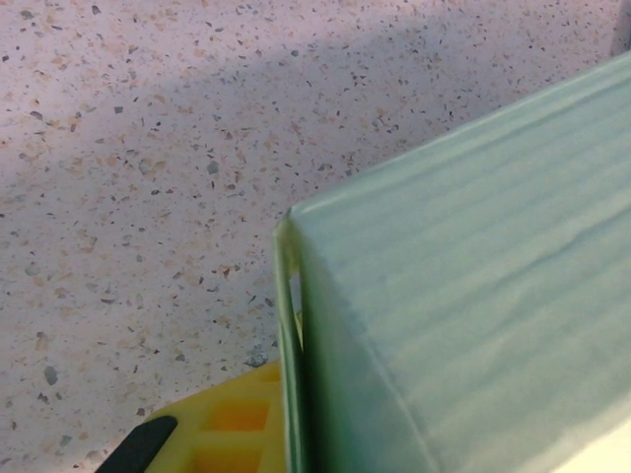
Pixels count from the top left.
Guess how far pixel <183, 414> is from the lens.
It's roughly 6.4 centimeters from the lens.
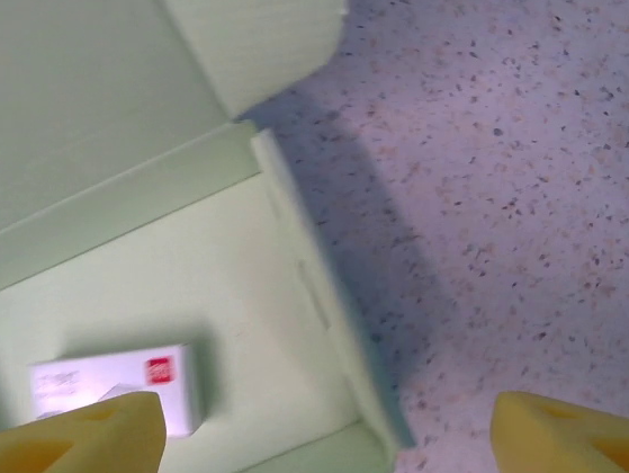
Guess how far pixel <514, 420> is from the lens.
It's roughly 8.2 centimeters from the lens.
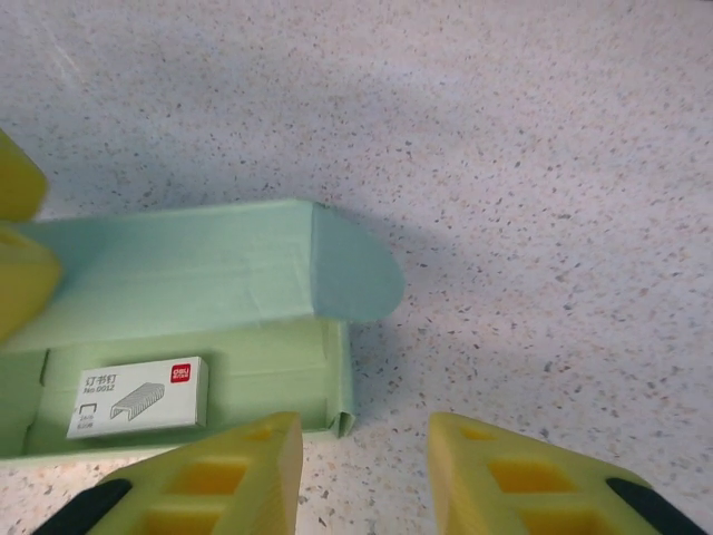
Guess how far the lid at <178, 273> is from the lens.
It's roughly 10.2 centimeters from the lens.
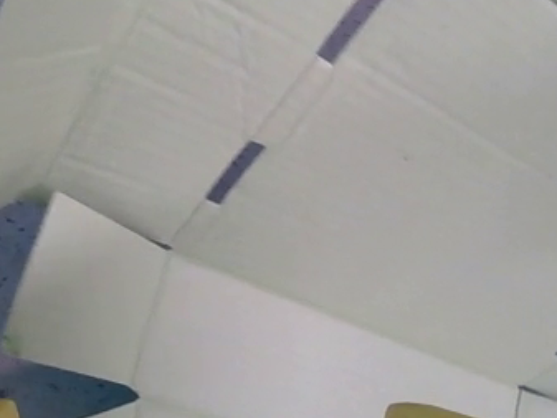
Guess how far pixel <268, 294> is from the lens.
It's roughly 19.3 centimeters from the lens.
